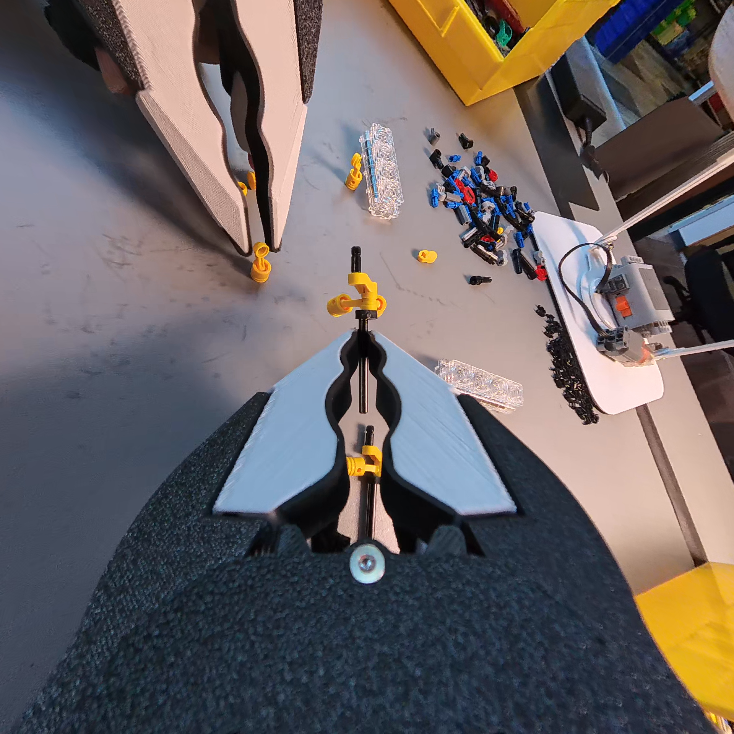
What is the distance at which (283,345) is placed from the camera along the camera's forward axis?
0.17 meters

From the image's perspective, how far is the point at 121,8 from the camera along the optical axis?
9.7 centimetres

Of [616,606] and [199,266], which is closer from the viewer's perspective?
[616,606]

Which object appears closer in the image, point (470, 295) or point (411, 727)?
point (411, 727)

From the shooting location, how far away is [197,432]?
0.458ft

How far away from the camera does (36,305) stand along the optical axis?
0.13 metres

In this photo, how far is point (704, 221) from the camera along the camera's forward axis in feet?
8.72

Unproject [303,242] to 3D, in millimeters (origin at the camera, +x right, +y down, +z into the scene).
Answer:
(-40, -78, 193)

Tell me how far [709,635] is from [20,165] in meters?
0.43

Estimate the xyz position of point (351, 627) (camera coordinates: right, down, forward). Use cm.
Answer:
(-0.2, 3.8, 4.5)

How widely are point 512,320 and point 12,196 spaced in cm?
31.3

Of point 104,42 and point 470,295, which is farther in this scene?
point 470,295

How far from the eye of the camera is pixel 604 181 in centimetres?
47.5

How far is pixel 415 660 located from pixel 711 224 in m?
4.10

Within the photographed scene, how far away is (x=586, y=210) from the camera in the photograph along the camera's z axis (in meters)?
0.41

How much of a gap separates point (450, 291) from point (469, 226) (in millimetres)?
80

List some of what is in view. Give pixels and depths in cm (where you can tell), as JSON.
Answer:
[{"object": "white plate", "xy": [619, 381], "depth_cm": 32.1}, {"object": "black pin", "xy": [479, 280], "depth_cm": 25.5}, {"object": "yellow bin", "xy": [472, 59], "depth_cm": 29.4}, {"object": "grey motor", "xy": [631, 302], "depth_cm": 31.9}, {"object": "black axle", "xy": [362, 369]}]

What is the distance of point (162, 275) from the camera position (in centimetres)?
15.0
